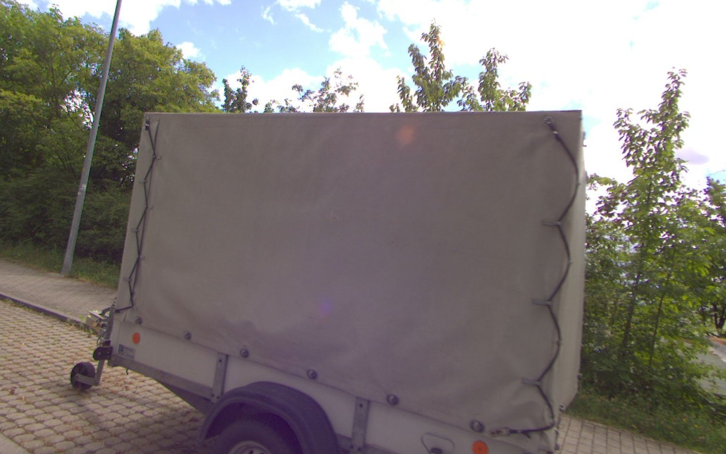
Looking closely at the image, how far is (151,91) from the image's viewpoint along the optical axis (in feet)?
34.4

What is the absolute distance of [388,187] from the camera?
215 centimetres

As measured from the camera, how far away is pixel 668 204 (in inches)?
257

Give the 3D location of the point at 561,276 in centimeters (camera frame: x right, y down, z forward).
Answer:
(76, 18, 183)

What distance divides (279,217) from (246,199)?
249 mm

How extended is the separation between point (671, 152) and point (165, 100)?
10.9 metres

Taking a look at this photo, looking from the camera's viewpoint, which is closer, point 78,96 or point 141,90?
point 141,90

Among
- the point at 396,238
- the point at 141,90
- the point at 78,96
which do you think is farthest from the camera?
the point at 78,96

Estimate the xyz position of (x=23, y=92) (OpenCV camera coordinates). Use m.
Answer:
(-8.91, -3.40, 12.04)

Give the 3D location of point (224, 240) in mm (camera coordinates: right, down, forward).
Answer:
(-769, 74, 2562)

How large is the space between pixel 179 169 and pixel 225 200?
1.33 feet

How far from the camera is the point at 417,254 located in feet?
6.73

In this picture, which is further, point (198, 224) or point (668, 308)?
point (668, 308)

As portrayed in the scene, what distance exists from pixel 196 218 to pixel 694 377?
6.26 meters

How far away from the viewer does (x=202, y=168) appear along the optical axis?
270 cm

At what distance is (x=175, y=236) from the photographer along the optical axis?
2.72 meters

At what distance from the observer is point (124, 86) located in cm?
1154

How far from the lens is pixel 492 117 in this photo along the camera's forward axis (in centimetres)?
202

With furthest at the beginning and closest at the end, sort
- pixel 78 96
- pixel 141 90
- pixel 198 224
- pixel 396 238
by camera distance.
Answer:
1. pixel 78 96
2. pixel 141 90
3. pixel 198 224
4. pixel 396 238

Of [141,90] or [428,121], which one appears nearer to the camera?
[428,121]

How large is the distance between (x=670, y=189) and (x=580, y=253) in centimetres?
557

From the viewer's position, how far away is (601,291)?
6541 mm

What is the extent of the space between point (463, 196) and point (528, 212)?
0.88ft
